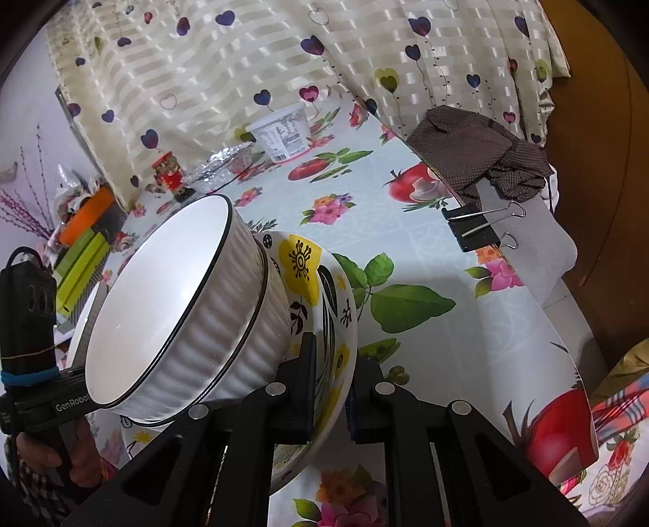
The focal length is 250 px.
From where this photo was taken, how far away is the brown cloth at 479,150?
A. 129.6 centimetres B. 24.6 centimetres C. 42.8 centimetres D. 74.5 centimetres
C
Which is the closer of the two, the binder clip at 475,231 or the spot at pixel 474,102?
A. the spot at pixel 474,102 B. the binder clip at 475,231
B
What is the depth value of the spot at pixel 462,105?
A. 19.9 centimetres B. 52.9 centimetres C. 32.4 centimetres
B
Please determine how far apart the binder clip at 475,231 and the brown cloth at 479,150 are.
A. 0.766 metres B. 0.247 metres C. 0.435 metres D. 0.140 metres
C
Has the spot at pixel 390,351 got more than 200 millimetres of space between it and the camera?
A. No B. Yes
A
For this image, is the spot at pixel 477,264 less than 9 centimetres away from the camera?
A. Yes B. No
B
